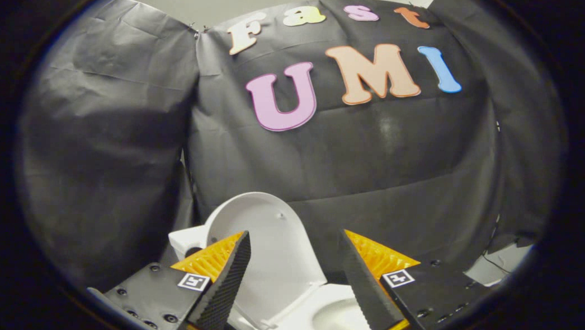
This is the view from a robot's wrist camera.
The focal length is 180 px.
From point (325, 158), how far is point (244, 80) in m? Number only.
0.552
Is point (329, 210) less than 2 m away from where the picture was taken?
Yes.
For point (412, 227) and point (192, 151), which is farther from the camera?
point (192, 151)
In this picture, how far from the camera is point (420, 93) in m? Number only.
0.542
